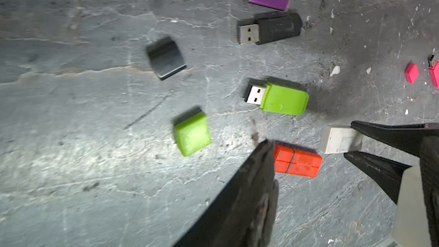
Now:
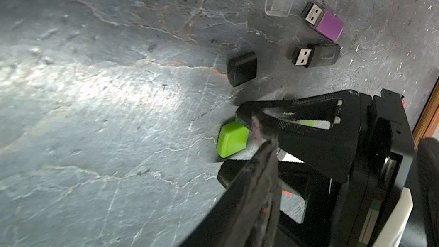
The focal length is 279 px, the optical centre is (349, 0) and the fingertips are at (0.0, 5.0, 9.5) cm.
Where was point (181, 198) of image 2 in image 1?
[158, 207]
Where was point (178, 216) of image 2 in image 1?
[165, 227]
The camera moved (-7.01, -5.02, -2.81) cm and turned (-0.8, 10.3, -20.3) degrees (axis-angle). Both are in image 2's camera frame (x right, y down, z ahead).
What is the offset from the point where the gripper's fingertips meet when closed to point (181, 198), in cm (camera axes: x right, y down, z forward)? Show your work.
Match in image 1: (158, 207)
Lens distortion: small
Corrected for the turn = (158, 207) rotated by (0.8, -10.3, 20.3) degrees = (0, 137)
Shift in x = 0 - 181 = -181 px
Pixels from centre = 0 - 349 = -349 px
Depth = (focal length * move right - pixels from centre * move ahead) / shift = (279 * (-7.01) - (-349) * (-2.81)) / (-181) = (-1955.79 - 980.69) / (-181) = -2936.48 / (-181) = 16.2 cm
Right of the camera ~ -9.8 cm
Down from the camera ~ 10.8 cm
From the fingertips = (right, down, depth) - fingertips = (-9.8, 10.8, 16.2) - (0.0, 5.0, 9.5) = (-9.8, 5.8, 6.7) cm
Between the fingers? no
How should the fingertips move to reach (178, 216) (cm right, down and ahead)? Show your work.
Match in image 1: (165, 227)
Lens distortion: small
Corrected for the turn = (165, 227) rotated by (0.8, -10.3, 20.3) degrees = (1, 161)
Shift in x = 1 - 178 = -177 px
Pixels from centre = 1 - 349 = -348 px
Depth = (focal length * move right - pixels from centre * move ahead) / shift = (279 * (-7.01) - (-348) * (-2.81)) / (-177) = (-1955.79 - 977.88) / (-177) = -2933.67 / (-177) = 16.6 cm
Right of the camera ~ -10.2 cm
Down from the camera ~ 12.1 cm
From the fingertips = (right, down, depth) - fingertips = (-10.2, 12.1, 16.6) - (0.0, 5.0, 9.5) = (-10.2, 7.1, 7.1) cm
Between the fingers? no
